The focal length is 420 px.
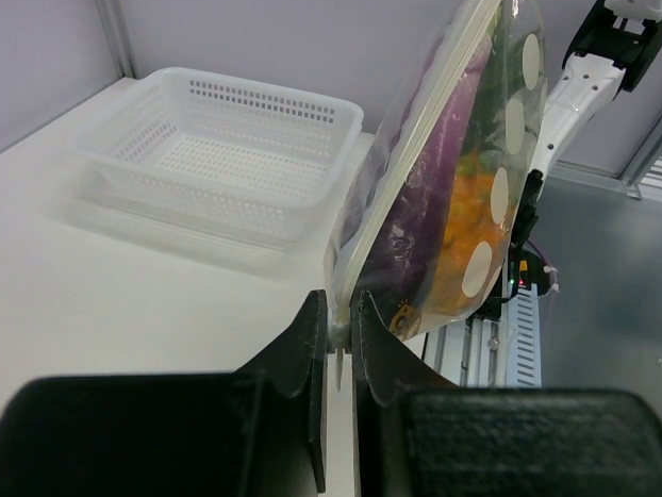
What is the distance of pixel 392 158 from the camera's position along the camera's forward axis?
0.475 ft

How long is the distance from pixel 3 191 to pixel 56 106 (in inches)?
9.80

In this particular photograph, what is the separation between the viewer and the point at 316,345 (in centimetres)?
9.5

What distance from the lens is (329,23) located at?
709 millimetres

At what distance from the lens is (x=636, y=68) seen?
0.476 meters

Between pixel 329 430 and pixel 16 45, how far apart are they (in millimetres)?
860

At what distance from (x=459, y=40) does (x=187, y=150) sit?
64.1cm

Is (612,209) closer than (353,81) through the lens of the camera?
Yes

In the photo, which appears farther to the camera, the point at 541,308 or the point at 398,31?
the point at 398,31

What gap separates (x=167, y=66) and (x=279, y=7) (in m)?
0.294

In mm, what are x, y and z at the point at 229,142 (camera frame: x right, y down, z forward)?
(-176, -184, 720)

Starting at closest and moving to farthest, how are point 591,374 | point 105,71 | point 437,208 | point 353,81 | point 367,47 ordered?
point 437,208, point 591,374, point 367,47, point 353,81, point 105,71

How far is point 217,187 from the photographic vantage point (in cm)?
48.2

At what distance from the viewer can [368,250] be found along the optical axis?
0.464 ft

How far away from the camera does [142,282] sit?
506 mm

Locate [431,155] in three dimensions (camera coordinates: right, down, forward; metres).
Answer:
(0.037, -0.035, 0.154)

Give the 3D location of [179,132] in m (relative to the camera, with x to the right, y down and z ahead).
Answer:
(-0.262, -0.200, 0.718)

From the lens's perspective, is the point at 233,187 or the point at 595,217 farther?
the point at 595,217

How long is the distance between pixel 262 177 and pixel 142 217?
0.620 feet

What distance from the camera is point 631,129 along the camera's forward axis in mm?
676

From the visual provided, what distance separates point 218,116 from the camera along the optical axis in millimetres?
708

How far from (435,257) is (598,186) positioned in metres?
0.691

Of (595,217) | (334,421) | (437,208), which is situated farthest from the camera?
(595,217)
